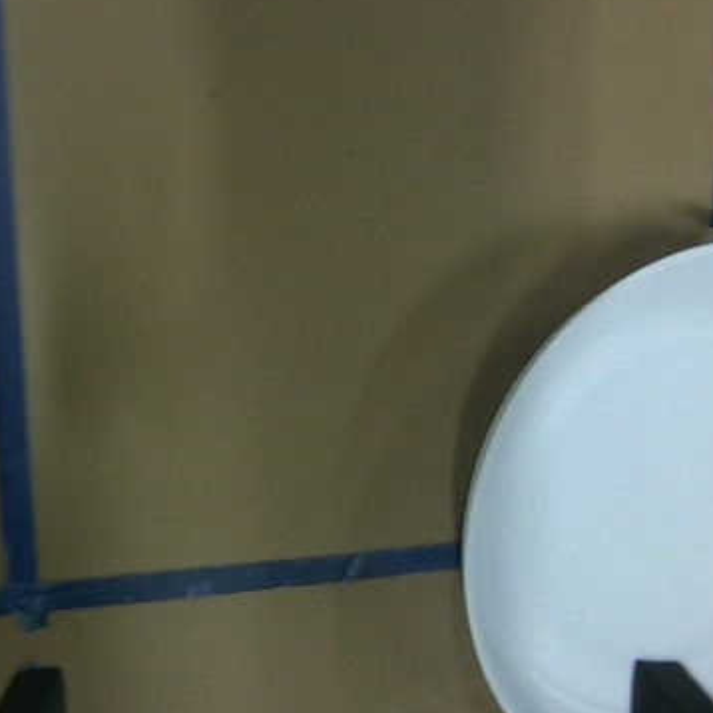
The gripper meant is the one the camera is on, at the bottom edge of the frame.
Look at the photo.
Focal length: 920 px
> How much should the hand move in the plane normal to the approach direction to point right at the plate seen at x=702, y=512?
right 14.8 centimetres, then down 2.2 centimetres
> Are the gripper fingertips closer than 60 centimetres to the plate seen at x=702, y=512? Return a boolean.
true
